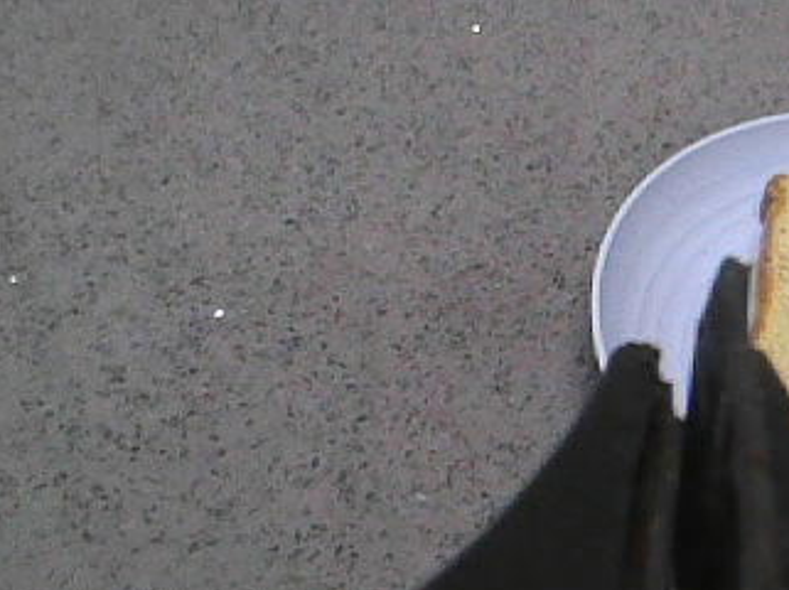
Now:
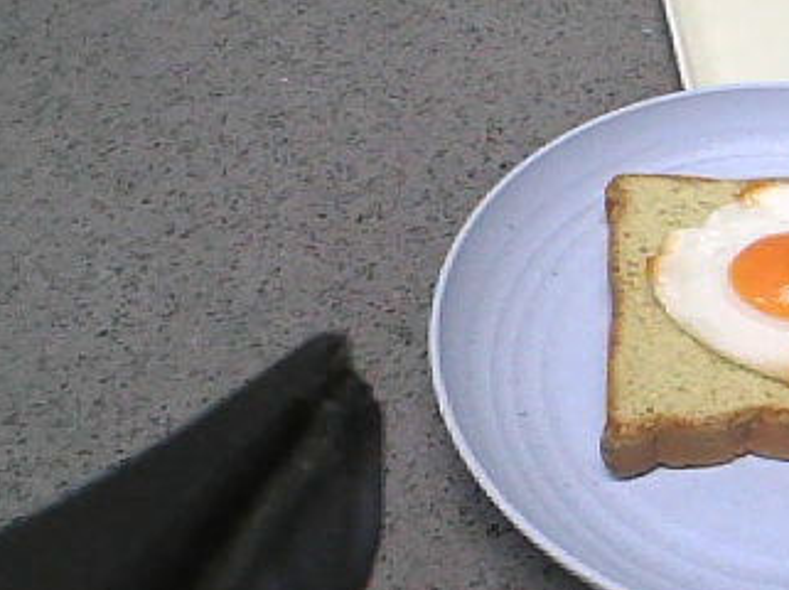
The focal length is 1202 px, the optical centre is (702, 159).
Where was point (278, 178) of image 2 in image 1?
[461, 115]
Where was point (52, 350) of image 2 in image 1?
[242, 227]
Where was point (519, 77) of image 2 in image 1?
[691, 68]
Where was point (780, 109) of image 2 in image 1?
out of view
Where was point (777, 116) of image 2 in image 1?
out of view
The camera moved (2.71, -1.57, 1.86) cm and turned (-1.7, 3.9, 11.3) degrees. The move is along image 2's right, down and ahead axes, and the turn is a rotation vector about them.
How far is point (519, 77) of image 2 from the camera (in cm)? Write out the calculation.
In image 1: (691, 68)
Lens distortion: small
Without the rotation = (691, 68) rotated by (1.7, -3.9, -11.3) degrees = (588, 44)
Shift in x = 588 - 519 = 69 px
Pixels from centre = 588 - 702 = -114 px
Depth = (focal length * move right - pixels from centre * move ahead) / shift = (1202 * 2.71 - (-114) * 1.86) / 69 = (3257.42 - (-212.04)) / 69 = 3469.46 / 69 = 50.3 cm
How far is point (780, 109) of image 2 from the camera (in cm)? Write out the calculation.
In image 1: out of view, so can't triangulate
Depth by eye ~ 45.2 cm
